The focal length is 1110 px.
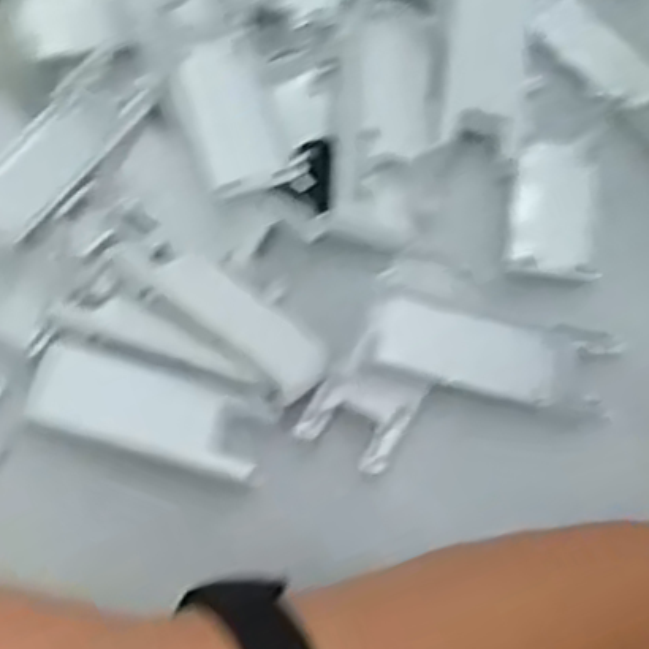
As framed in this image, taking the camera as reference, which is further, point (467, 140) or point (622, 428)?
point (467, 140)

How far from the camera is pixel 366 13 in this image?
0.533 metres

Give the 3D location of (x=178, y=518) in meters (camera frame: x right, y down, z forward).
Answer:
(-0.058, 0.078, 0.436)

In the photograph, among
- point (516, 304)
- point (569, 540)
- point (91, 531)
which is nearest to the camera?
point (569, 540)

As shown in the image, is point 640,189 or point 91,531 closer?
point 91,531

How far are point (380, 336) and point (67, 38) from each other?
200mm

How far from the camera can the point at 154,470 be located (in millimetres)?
442

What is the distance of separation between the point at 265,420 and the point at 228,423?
0.048 ft

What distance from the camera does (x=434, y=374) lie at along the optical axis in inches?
18.12

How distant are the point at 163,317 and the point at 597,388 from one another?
0.178 metres

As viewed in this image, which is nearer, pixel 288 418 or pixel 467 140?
pixel 288 418

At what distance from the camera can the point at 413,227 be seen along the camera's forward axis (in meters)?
0.495

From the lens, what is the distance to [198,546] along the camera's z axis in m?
0.432

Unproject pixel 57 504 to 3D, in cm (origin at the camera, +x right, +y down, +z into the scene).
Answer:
(-10.8, 7.3, 43.7)

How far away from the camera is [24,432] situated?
444 millimetres

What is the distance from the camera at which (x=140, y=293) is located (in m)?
0.461

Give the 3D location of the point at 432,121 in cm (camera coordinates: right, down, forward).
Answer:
(4.8, -9.1, 51.5)

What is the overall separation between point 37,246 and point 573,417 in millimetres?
234

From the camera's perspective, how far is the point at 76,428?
44.6cm

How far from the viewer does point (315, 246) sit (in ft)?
1.600

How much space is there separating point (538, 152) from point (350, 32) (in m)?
0.104

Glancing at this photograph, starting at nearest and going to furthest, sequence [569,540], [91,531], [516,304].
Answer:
[569,540]
[91,531]
[516,304]

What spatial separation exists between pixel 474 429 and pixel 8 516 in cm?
19.1
